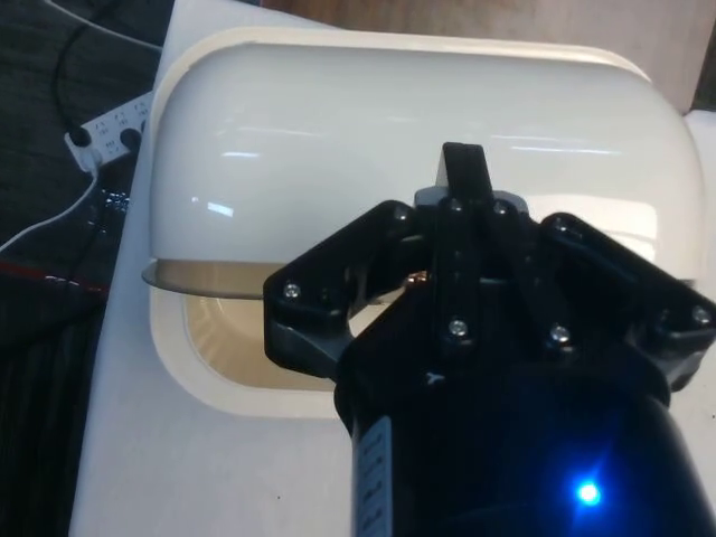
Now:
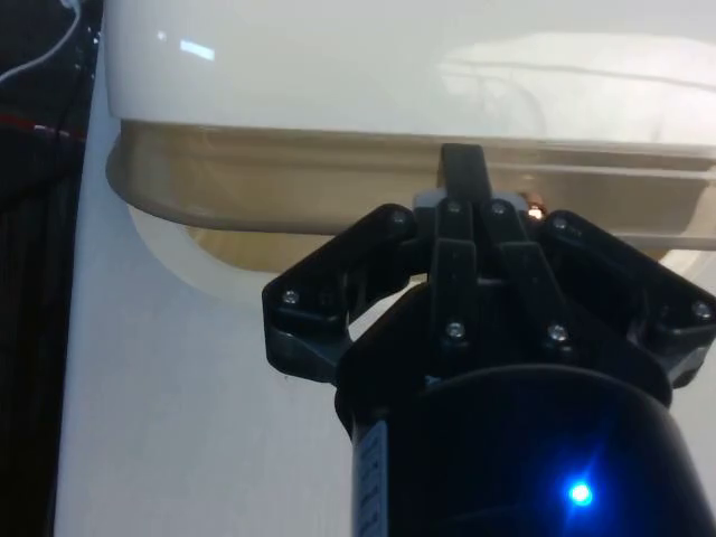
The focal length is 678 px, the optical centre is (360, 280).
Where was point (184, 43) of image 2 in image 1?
[210, 204]
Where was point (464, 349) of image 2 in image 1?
moved
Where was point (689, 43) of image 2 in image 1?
[581, 201]
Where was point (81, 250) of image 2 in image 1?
[97, 378]
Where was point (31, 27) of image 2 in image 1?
[51, 189]
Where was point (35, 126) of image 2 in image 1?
[46, 277]
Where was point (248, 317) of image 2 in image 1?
[244, 438]
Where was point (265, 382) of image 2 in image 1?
[258, 501]
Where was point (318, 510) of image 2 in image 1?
out of view
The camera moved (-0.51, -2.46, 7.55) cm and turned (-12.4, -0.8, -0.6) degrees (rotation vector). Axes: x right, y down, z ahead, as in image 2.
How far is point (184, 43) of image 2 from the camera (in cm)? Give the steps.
Match in image 1: (210, 204)
Lens distortion: small
With the camera's turn undone = (210, 204) rotated by (12.4, 0.8, 0.6) degrees = (214, 48)
Disparity in x = 214 - 184 = 30 px
Pixels from centre = 214 - 360 = -146 px
Depth = (focal length × move right - pixels from centre × move ahead) / disparity = (678 × (-0.51) - (-146) × 7.55) / 30 = (-345.78 - (-1102.3)) / 30 = 756.52 / 30 = 25.2 cm
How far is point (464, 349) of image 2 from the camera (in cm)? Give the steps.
Match in image 1: it moved, so can't triangulate
Depth by eye ≈ 13.3 cm
